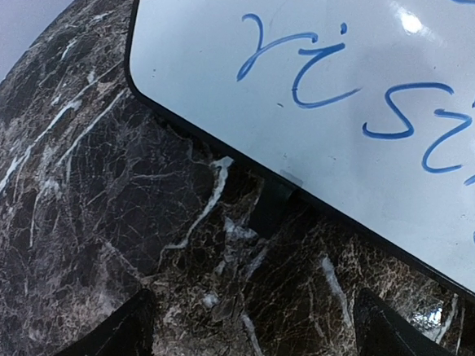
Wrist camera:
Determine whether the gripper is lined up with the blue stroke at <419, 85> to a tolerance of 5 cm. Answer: no
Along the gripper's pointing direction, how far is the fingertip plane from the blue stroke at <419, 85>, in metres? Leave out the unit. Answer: 0.03
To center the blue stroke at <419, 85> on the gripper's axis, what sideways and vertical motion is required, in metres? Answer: right: 0.06 and up: 0.08
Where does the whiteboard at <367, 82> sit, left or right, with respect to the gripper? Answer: right
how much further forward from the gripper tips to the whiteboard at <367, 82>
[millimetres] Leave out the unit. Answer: 43
